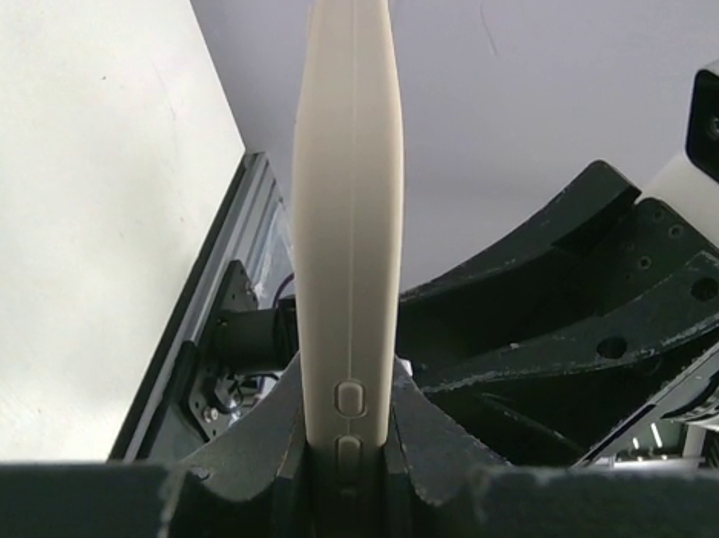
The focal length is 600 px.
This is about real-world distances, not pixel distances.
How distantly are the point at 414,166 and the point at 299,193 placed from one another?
0.74 m

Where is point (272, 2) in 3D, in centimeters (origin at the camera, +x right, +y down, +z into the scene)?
(-9.7, -29.7, 67.5)

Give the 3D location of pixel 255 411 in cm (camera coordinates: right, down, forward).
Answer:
(-1.7, 2.4, 9.9)

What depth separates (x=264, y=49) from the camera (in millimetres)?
710

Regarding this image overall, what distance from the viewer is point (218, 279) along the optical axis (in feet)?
1.97

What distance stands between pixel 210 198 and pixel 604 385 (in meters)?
0.49

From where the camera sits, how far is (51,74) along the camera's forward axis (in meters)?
0.40

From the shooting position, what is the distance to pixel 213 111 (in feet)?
2.15

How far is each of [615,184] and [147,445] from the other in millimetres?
372

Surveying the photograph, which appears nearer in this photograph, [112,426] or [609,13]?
[112,426]

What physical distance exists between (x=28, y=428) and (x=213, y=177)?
1.164ft

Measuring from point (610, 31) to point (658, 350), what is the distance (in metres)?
0.59

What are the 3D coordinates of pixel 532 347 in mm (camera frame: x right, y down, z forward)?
(57, 26, 197)

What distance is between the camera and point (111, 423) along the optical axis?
1.337 feet

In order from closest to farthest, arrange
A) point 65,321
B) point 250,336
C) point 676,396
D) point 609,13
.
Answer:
point 676,396, point 65,321, point 250,336, point 609,13

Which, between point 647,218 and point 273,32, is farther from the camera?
point 273,32

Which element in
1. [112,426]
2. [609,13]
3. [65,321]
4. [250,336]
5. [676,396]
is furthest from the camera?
[609,13]

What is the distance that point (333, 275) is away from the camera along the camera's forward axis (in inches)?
2.84

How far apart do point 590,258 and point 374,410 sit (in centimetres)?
17.7

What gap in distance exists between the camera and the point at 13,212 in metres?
0.34

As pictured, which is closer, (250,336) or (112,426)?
(112,426)

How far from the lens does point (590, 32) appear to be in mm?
670

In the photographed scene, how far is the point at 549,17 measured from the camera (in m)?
0.67
